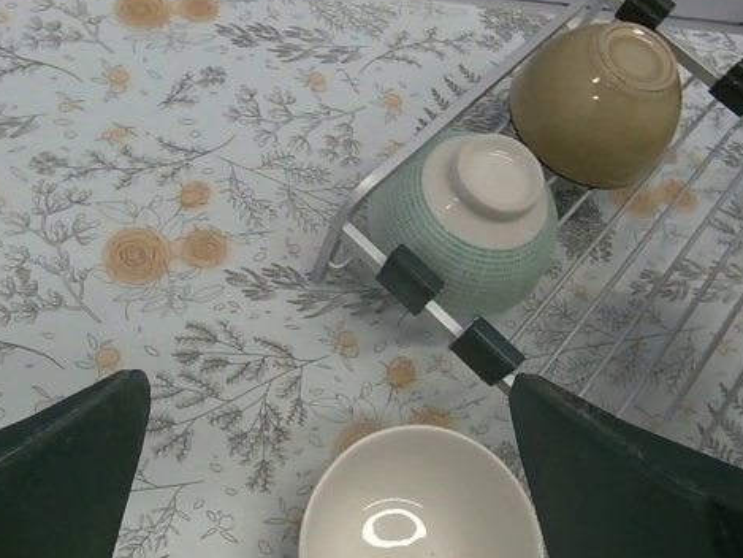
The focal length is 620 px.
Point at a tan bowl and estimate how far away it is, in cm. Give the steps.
Location: (594, 100)
Endpoints: (510, 105), (680, 105)
Span in the image = 680 − 510 = 170 px
Physical span ≈ 10.1 cm
Depth = focal length × physical span ÷ span in the image = 620 × 10.1 ÷ 170 = 36.8 cm
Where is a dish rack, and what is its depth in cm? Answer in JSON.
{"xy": [732, 341], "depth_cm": 42.9}
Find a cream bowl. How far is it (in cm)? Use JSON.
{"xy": [422, 547], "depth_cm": 34.0}
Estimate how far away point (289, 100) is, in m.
0.442
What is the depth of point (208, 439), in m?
0.342
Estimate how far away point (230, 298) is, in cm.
37.6
